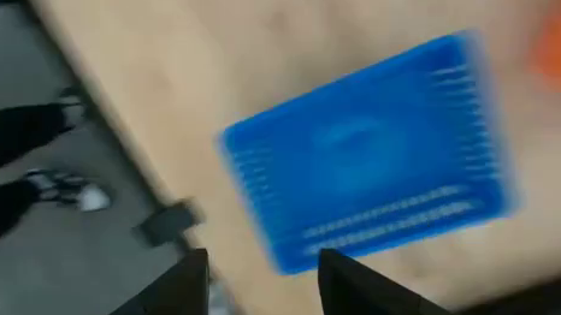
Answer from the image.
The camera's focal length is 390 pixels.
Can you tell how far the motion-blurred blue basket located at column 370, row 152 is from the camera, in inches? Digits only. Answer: 11.5
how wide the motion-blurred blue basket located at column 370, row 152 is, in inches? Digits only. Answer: 6.2
